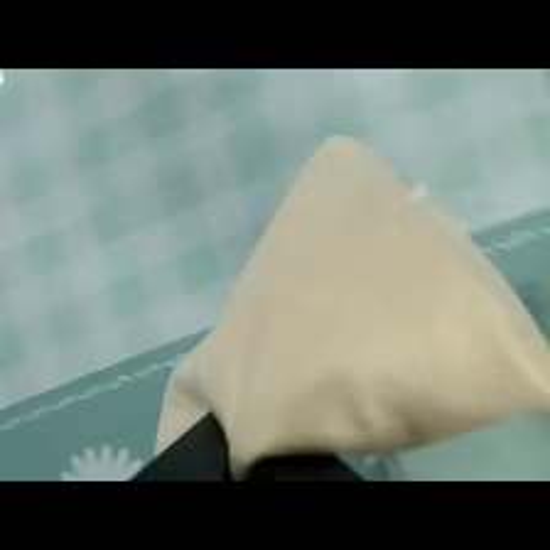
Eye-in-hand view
(1) Need depth of the spot at pixel (38, 281) from the camera.
Solution: 608mm.
(2) From where this photo was taken, how far away is the spot at pixel (502, 168)?
Solution: 481mm.
(3) Give the depth of the spot at pixel (104, 352) relative to the camera.
Solution: 596mm.
(4) Range to the spot at pixel (229, 92)?
Solution: 548mm.
